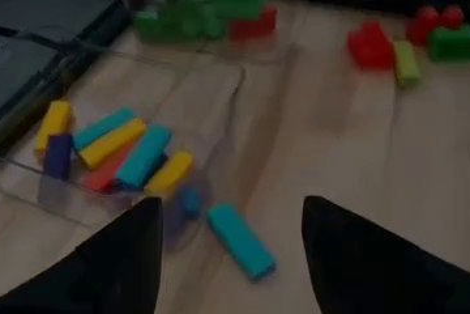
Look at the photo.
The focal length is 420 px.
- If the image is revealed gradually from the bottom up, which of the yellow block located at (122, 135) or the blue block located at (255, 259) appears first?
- the blue block
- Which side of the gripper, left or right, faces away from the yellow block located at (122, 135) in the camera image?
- right
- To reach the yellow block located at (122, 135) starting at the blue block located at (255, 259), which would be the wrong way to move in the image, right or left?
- right
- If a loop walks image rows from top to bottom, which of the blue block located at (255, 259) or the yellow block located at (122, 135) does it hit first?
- the yellow block
